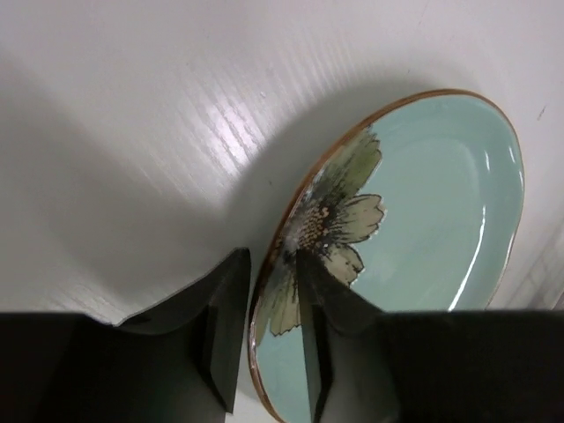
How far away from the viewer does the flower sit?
6.3 inches or so.
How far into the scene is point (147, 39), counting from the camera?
Estimated at 4.1 inches.
